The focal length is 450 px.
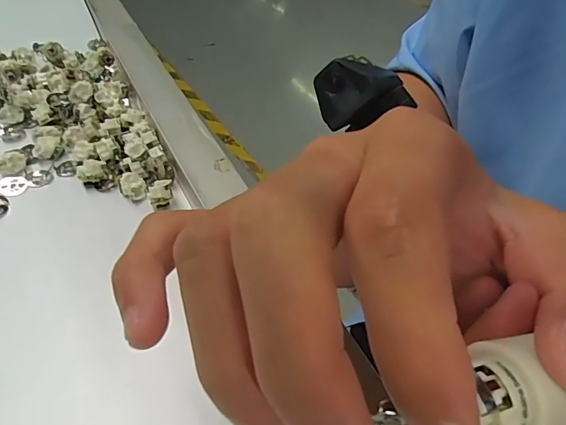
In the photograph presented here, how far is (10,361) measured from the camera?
1.325ft

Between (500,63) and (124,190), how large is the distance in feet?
0.721

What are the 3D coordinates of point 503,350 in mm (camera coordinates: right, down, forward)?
(46, 29, 94)

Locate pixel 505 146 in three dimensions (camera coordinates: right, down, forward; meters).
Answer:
(0.128, -0.038, 0.258)

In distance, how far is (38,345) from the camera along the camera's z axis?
407 millimetres

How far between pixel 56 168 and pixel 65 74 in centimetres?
7.6

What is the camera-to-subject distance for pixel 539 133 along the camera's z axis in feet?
0.773

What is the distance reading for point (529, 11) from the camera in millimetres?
221

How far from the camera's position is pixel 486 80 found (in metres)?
0.246

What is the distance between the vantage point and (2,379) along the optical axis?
0.401 meters

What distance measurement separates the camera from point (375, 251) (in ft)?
0.276

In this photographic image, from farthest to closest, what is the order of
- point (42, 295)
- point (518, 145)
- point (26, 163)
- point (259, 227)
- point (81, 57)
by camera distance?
point (42, 295) → point (81, 57) → point (26, 163) → point (518, 145) → point (259, 227)

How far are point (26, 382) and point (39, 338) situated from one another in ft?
0.132

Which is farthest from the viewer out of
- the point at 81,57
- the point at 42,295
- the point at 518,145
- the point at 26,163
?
the point at 42,295

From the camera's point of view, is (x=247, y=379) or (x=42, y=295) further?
(x=42, y=295)

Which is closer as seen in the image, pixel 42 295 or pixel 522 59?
pixel 522 59

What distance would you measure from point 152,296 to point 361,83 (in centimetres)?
14.9

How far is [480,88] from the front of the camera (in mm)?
250

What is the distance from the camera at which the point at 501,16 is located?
8.95 inches

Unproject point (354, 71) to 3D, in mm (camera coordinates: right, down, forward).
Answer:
(34, -67, 214)

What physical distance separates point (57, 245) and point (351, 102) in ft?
1.022

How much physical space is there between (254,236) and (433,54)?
0.282m

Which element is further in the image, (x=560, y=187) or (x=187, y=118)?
(x=187, y=118)
